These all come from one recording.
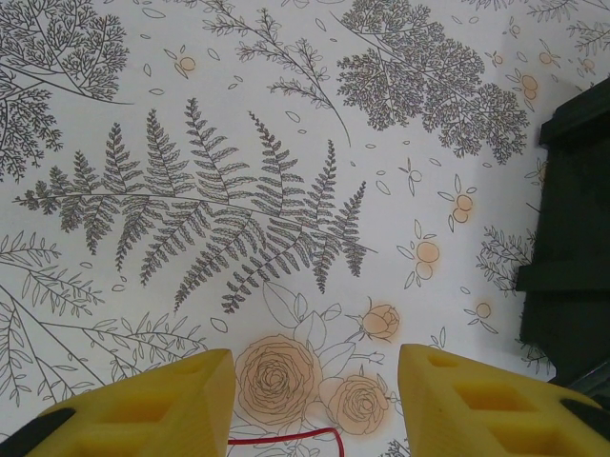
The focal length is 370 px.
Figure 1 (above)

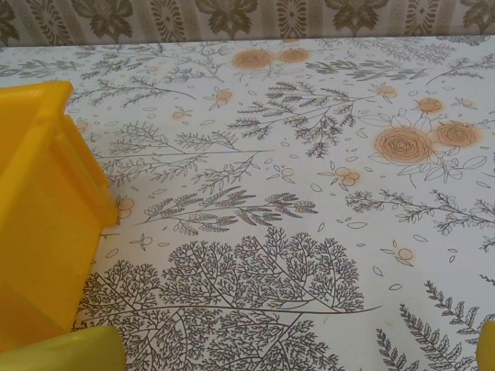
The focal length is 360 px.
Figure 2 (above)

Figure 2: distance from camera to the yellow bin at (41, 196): 0.153 m
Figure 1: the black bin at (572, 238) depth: 0.185 m
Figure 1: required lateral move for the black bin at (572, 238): Right
